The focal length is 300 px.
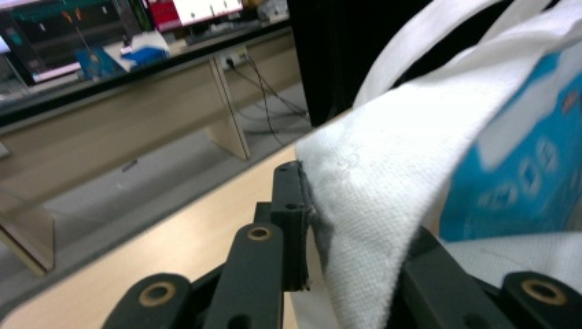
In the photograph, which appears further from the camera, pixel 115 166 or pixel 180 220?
pixel 115 166

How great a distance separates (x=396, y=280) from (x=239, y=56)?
1.86 m

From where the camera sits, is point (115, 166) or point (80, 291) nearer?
point (80, 291)

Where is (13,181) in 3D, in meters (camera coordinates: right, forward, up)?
(-1.251, 1.330, -0.076)

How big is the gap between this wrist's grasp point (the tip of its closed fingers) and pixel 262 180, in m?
0.46

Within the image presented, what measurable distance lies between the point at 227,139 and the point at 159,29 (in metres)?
0.81

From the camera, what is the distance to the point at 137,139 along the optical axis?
1.59 m

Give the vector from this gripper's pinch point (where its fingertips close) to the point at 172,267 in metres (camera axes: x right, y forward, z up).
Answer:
(-0.178, 0.307, -0.139)

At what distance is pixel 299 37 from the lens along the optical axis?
4.986ft

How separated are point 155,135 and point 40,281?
0.91 metres

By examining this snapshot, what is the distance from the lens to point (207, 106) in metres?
1.77

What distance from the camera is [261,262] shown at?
6.2 cm

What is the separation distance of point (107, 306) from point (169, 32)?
1.88 metres

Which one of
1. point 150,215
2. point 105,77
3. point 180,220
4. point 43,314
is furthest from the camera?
point 150,215

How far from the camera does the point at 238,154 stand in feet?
7.05

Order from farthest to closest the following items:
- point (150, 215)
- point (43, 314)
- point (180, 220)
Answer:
point (150, 215) > point (180, 220) > point (43, 314)

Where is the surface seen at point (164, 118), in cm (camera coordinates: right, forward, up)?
(-70.0, 163.5, 25.4)

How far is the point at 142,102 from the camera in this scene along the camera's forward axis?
1.54 metres

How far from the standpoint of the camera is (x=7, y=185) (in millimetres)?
1324

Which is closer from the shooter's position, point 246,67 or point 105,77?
point 105,77

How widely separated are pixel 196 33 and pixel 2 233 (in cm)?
151.8

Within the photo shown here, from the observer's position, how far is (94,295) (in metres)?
0.41

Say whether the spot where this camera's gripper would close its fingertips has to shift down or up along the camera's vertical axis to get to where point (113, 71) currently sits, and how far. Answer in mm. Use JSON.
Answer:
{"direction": "up", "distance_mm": 413}

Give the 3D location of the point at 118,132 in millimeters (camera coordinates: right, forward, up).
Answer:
(-885, 1521, 167)

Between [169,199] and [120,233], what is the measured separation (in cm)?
33.4

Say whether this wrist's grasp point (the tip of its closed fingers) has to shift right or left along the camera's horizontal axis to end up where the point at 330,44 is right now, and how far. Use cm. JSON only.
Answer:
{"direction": "right", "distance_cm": 18.5}

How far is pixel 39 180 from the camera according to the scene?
4.561ft
